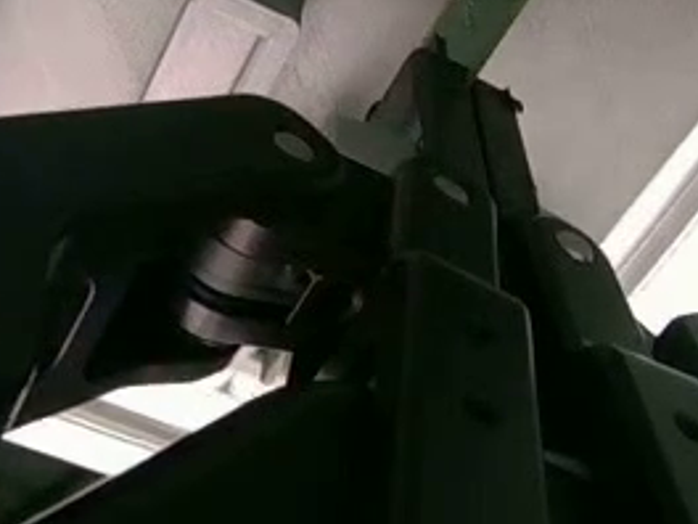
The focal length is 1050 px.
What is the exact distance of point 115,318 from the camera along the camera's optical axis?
0.11m

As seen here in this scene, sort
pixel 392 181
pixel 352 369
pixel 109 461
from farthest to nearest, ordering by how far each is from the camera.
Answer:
pixel 109 461, pixel 392 181, pixel 352 369

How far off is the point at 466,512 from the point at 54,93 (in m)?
0.13

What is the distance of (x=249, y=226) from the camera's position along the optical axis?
109 mm

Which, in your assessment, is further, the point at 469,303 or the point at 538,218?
the point at 538,218

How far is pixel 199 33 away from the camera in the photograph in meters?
0.17

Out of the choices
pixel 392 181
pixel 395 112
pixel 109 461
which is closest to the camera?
pixel 392 181

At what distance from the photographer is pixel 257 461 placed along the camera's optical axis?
82mm

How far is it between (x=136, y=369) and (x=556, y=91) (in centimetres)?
10.2

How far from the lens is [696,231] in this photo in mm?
208

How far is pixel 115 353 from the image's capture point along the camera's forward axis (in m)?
0.11

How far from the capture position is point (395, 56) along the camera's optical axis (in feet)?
0.58

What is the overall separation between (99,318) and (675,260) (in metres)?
0.14

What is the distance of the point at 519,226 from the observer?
0.432ft

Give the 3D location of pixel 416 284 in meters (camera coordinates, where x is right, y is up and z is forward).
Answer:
(0.006, -0.002, 0.097)

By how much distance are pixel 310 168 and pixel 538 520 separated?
0.165ft

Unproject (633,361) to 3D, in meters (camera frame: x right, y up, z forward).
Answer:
(0.028, -0.010, 0.104)

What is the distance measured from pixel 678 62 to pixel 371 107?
0.176ft

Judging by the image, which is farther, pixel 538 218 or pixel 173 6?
pixel 173 6

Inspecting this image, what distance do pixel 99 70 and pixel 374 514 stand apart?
0.12 meters

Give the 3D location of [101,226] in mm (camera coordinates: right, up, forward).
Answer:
(-22, 3, 94)

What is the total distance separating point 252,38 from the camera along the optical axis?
0.17m

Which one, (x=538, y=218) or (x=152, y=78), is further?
(x=152, y=78)
